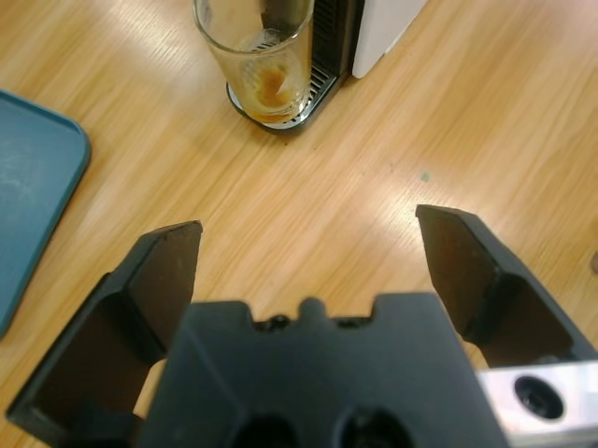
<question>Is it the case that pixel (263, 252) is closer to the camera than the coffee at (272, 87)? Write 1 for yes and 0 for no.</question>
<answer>0</answer>
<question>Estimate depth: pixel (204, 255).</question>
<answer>25.7 cm</answer>
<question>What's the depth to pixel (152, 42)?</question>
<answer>28.0 cm</answer>
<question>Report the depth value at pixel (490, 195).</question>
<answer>25.7 cm</answer>
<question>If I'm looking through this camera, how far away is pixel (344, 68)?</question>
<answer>24.2 cm</answer>
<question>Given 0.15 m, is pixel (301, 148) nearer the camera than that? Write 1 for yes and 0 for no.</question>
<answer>0</answer>
